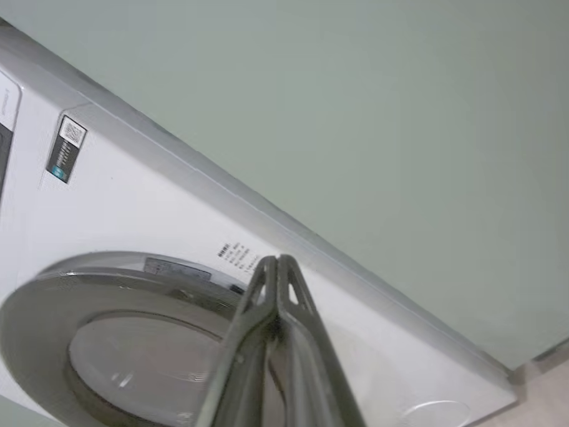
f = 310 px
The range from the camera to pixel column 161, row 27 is 26.9 cm.
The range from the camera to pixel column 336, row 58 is 27.5 cm.
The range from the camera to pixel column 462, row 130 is 29.7 cm.
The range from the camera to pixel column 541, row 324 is 39.9 cm.
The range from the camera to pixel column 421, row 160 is 31.1 cm.
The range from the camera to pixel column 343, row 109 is 29.3 cm.
